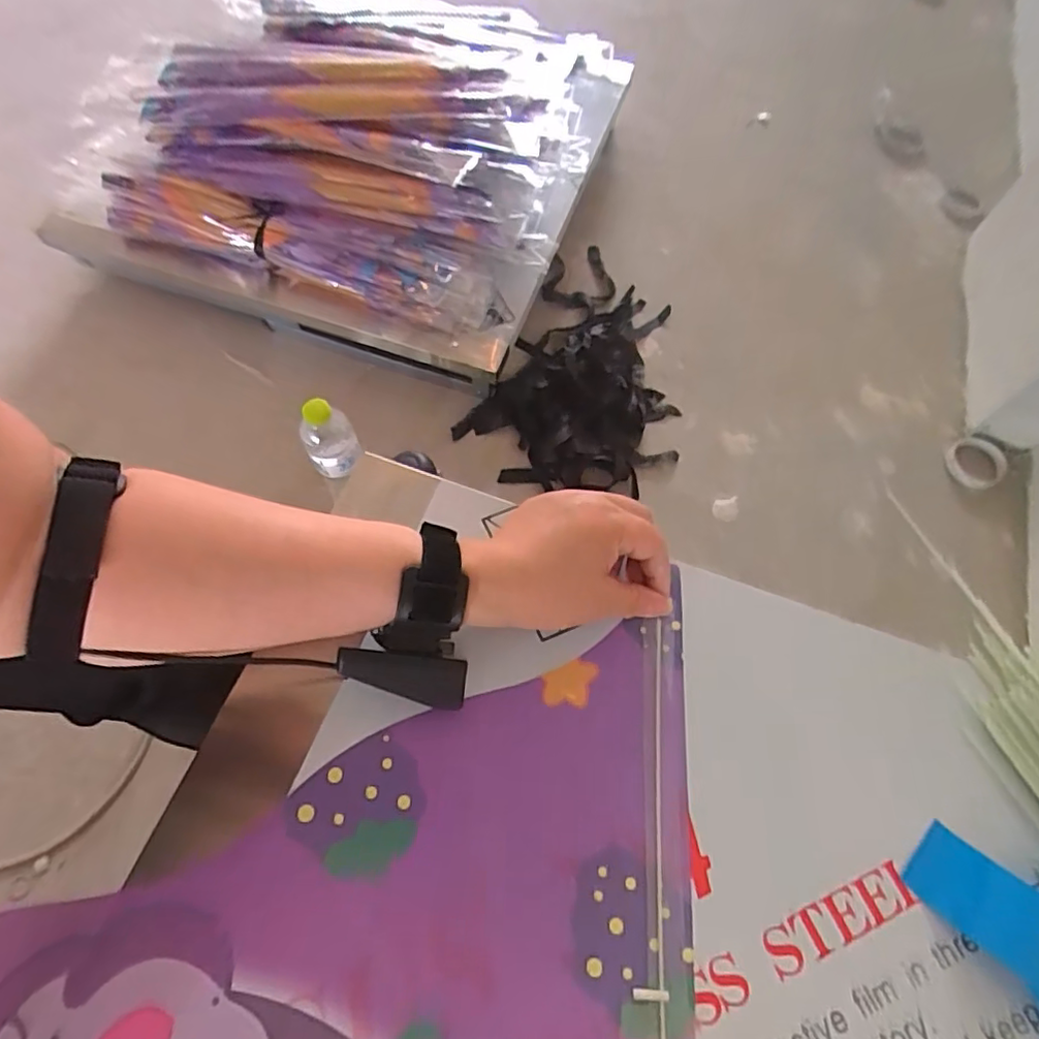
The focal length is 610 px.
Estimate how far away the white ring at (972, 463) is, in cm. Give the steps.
Opposite edges: (944, 463), (1009, 463)
Physical span ≈ 10.3 cm
Span in pixels = 1009 - 944 = 65 px
Distance = focal length × physical span / span in pixels = 610 × 10.3 / 65 = 96.7 cm
